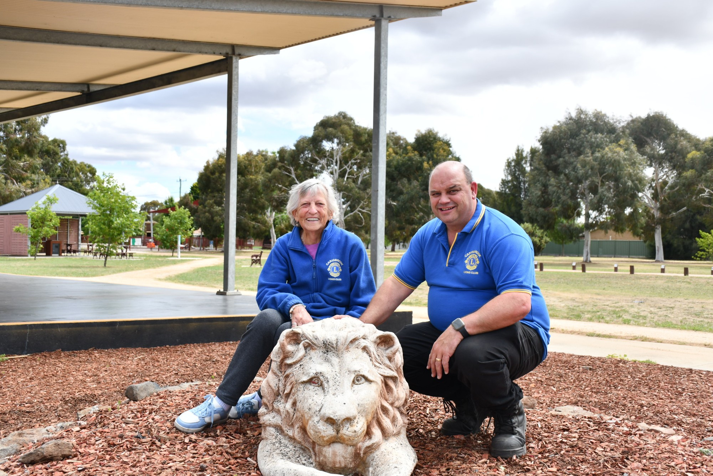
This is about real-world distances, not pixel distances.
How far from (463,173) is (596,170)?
112 feet

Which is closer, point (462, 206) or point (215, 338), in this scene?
point (462, 206)

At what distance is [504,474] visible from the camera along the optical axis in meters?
2.66

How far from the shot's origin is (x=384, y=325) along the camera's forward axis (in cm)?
657

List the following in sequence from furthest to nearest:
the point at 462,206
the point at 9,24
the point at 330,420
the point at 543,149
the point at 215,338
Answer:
the point at 543,149 > the point at 9,24 > the point at 215,338 > the point at 462,206 > the point at 330,420

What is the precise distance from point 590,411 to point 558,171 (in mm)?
36383

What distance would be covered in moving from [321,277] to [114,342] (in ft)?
11.0

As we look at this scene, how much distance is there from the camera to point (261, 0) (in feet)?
20.9

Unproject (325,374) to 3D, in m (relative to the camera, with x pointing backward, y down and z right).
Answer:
(-2.43, 0.55, -0.12)

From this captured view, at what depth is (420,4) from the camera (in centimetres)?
648

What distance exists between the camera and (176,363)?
5137 mm

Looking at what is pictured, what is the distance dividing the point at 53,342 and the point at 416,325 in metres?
3.84

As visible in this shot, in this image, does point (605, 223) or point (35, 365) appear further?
point (605, 223)

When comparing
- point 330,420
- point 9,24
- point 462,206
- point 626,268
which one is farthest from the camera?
point 626,268

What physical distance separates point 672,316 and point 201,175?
40123 millimetres

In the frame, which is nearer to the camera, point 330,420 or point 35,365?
point 330,420

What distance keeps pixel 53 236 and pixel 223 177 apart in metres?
13.4

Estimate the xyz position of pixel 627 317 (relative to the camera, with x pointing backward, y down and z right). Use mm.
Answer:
(-12000, 1587, 5380)

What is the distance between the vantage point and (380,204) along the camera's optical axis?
6617mm

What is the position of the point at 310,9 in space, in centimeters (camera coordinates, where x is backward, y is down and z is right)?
(-650, -246, -50)

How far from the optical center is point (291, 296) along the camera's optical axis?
3084 mm

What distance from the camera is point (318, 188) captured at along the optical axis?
10.7 ft

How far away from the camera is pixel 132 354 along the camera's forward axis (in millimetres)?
5504
